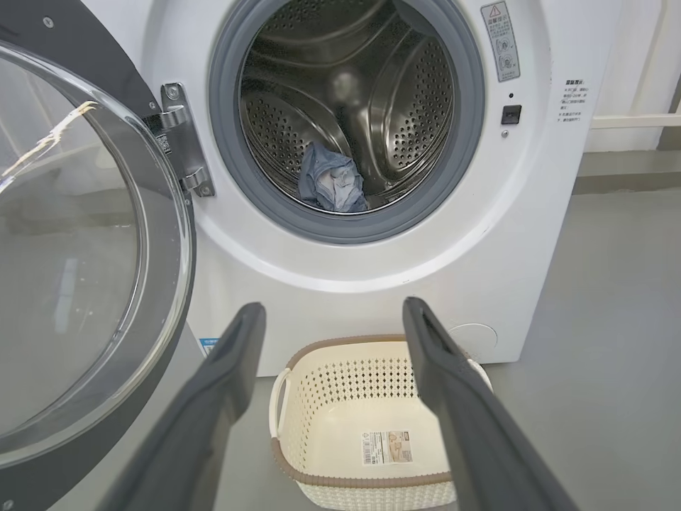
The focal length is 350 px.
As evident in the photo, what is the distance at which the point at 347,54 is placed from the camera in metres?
0.608

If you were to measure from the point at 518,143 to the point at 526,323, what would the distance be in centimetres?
29.6

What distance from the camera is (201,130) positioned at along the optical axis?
39.6cm

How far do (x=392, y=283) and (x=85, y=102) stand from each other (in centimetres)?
40.7

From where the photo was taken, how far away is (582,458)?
1.574ft

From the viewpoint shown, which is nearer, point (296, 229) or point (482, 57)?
point (482, 57)

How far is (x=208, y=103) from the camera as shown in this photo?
37.9 centimetres

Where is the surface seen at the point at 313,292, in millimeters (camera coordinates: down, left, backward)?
(56, 40, -520)

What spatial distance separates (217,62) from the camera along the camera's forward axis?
0.354 meters

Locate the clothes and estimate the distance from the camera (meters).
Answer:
(330, 187), 0.557 meters

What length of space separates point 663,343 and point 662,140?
1.068 m

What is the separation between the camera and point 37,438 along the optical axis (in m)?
0.196

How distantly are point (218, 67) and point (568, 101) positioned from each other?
1.236 feet

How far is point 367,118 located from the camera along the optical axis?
27.22 inches

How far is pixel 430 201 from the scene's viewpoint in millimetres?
454

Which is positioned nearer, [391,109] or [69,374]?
[69,374]

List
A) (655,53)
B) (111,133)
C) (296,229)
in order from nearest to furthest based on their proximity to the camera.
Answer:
(111,133) → (296,229) → (655,53)

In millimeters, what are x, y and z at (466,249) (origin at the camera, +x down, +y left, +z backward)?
(-8, -173, -474)
